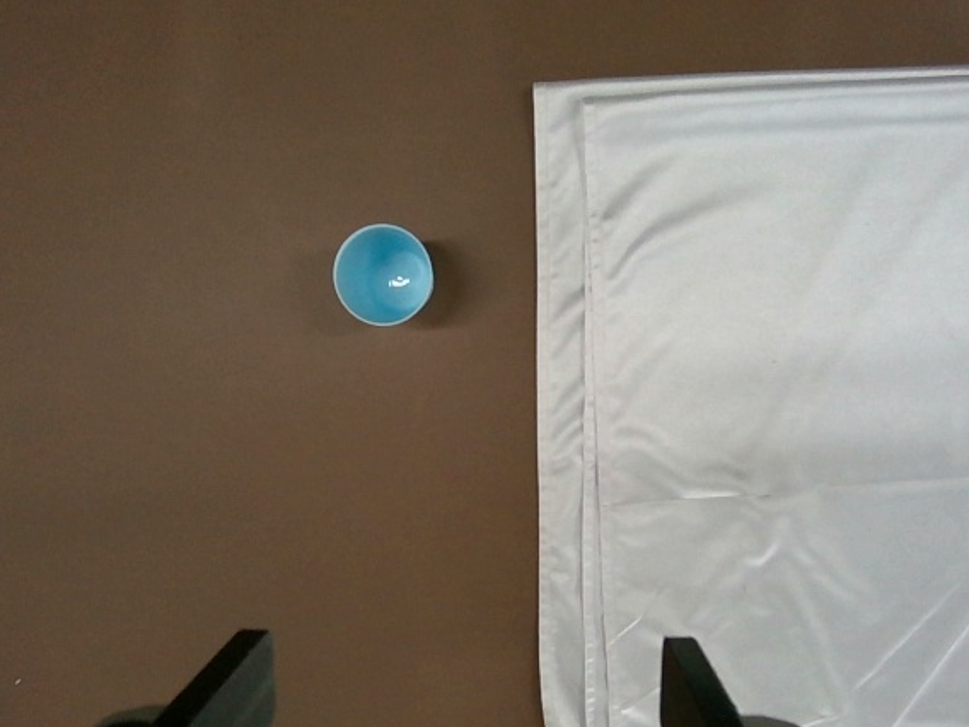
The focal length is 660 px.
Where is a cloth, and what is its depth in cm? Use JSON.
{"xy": [795, 282], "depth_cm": 57.9}
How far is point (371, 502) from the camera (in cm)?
61.7
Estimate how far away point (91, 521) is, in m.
0.624
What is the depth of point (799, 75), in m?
0.554
